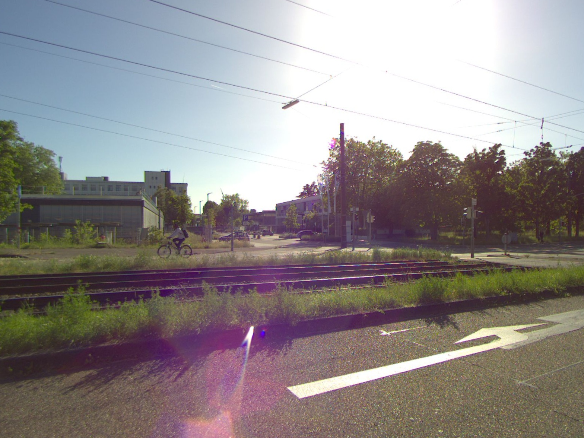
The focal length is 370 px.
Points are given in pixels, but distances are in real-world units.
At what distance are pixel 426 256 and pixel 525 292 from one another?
9.73m

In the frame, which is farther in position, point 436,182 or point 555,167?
point 555,167

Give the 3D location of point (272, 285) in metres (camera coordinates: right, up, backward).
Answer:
(-0.50, -1.61, -9.19)

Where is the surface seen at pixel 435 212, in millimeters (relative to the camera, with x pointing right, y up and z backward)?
(17665, 791, -44628)

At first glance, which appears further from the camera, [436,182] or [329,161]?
[329,161]

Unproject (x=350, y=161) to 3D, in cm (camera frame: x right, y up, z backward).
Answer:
(968, 910, -6007)

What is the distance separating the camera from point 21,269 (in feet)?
33.7

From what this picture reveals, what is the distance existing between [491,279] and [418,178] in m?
42.3

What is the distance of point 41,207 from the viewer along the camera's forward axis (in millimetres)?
40937

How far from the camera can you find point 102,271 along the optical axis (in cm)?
1085

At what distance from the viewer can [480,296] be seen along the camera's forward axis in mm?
7190

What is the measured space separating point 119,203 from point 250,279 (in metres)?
38.6

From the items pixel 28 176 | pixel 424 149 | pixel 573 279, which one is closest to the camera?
pixel 573 279

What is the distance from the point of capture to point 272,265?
1288 centimetres

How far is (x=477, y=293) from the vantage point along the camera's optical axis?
720 cm

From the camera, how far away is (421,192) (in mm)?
43604

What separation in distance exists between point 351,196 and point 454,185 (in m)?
17.1

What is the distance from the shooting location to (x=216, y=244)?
29.4 meters

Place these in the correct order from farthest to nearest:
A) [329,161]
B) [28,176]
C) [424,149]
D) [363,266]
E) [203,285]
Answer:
[28,176] > [329,161] > [424,149] > [363,266] > [203,285]

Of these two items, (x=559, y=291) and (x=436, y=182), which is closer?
(x=559, y=291)

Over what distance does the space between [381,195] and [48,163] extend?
72869 millimetres

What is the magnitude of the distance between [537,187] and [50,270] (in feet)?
195

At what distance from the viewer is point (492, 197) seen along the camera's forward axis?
1700 inches
